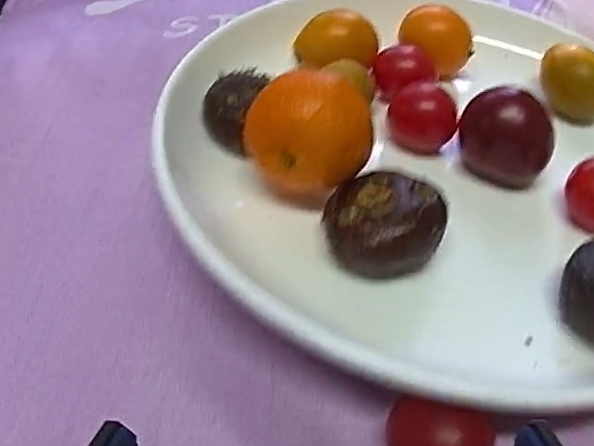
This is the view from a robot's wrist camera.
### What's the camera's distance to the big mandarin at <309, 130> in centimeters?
18.5 centimeters

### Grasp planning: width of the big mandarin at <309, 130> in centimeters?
4.4 centimeters

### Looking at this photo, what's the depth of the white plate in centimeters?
18.9 centimeters

